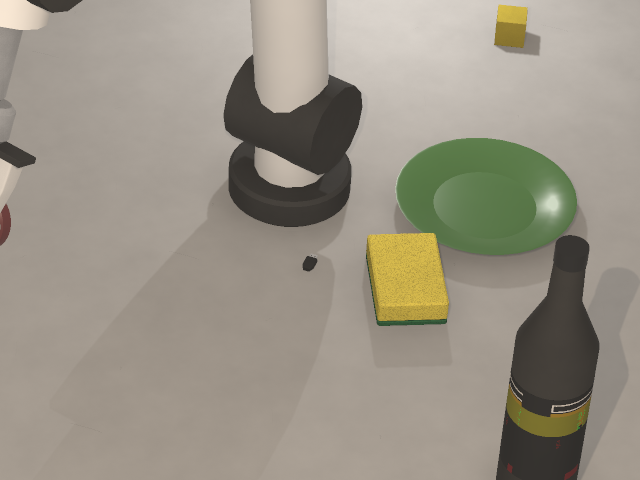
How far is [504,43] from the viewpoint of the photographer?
2828 mm

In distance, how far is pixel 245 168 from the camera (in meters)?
2.583

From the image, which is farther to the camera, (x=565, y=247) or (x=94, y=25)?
(x=94, y=25)

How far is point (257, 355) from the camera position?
241.7cm

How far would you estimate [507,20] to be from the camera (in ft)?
9.222

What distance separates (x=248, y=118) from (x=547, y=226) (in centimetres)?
34.0

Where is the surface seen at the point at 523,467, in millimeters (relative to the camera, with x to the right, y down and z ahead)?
(188, 211, 2240)

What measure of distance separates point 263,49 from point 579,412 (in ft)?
1.696

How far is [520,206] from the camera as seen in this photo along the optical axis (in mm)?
2605

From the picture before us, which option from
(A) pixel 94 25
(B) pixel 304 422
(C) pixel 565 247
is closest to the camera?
(C) pixel 565 247

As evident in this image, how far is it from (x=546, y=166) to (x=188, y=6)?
19.64 inches

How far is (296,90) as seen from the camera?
2470 millimetres

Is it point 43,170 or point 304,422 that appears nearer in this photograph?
point 304,422

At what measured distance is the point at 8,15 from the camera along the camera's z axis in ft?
6.346

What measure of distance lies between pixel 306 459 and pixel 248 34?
0.685 metres

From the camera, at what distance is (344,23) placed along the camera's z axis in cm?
284.9

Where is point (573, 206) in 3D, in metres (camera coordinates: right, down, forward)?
(0.271, -0.036, 2.587)
